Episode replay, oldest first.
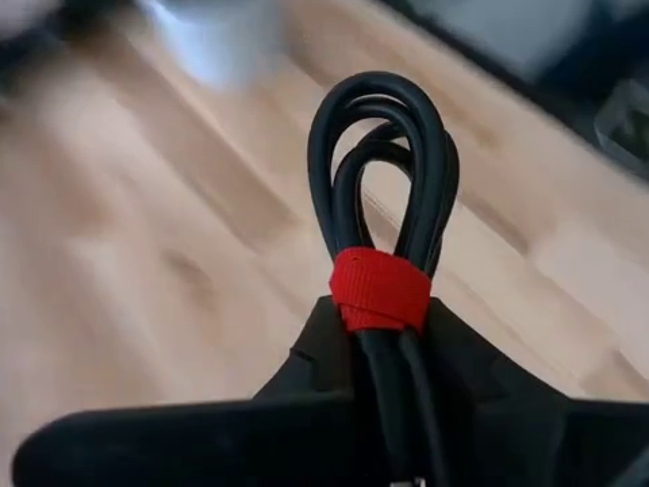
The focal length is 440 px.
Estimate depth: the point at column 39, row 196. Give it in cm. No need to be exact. Approximately 33 centimeters.
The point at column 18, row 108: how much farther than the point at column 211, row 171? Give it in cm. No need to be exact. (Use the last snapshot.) Approximately 6 centimeters.
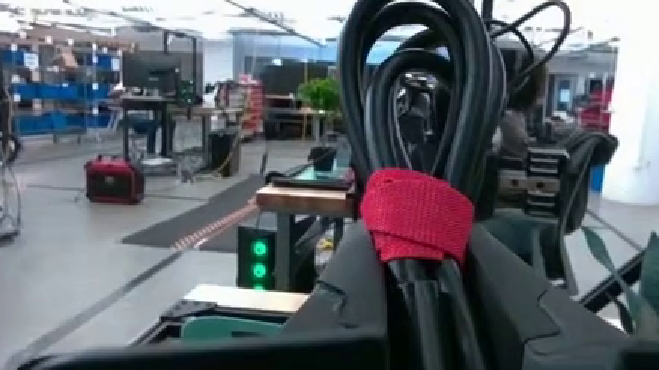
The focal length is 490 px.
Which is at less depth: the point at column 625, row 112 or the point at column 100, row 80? The point at column 625, row 112.
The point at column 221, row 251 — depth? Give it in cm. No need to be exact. Approximately 347 centimeters.
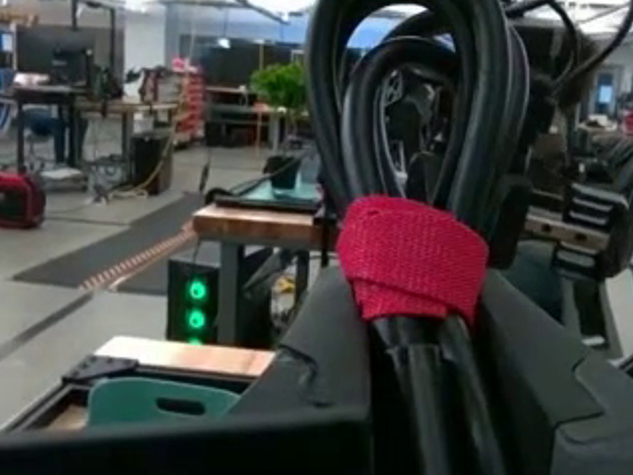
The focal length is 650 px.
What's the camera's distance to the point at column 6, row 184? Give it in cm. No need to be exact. Approximately 450 centimeters.
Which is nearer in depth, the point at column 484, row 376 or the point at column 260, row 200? The point at column 484, row 376.
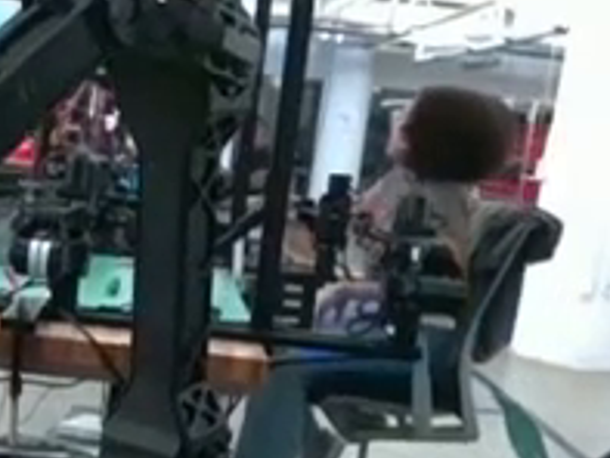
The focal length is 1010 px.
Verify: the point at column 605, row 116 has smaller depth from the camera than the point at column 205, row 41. No.
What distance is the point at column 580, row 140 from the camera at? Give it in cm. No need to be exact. Approximately 513 centimeters.
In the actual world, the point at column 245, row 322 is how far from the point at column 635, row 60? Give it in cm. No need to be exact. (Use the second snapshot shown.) Approximately 496 centimeters.
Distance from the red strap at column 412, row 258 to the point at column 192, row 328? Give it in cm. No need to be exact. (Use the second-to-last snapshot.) Approximately 241 centimeters.
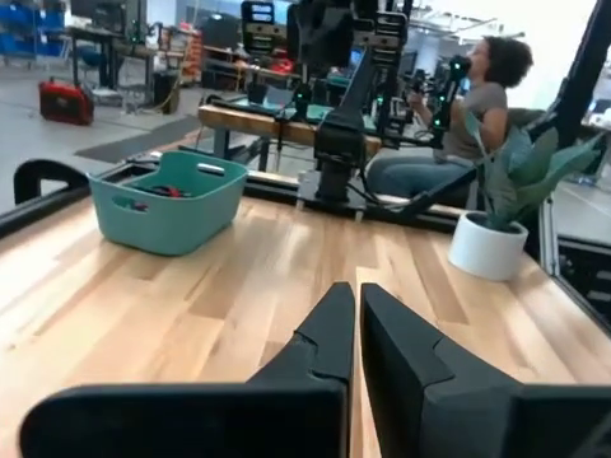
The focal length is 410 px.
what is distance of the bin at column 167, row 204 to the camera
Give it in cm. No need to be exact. Approximately 46 centimeters.
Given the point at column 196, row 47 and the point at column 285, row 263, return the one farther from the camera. The point at column 196, row 47.
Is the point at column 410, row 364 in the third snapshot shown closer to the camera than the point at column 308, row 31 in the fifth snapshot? Yes.
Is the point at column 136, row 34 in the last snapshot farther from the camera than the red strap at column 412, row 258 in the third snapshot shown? Yes.
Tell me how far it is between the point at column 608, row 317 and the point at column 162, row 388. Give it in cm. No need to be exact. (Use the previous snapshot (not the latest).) Approximately 479 centimeters.
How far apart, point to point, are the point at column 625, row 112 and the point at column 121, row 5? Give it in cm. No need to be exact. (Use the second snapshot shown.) Approximately 533 centimeters.
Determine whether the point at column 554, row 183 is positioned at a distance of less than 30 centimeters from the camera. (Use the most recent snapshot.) No.
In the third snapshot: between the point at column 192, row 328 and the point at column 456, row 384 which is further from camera The point at column 192, row 328.
